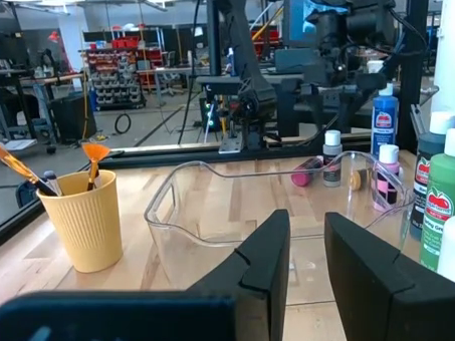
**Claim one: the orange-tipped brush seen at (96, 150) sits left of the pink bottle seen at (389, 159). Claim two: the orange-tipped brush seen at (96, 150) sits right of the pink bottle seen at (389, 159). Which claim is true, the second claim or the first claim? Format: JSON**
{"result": "the first claim"}

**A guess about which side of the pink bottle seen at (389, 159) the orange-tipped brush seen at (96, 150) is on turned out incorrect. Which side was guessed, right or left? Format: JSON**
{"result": "right"}

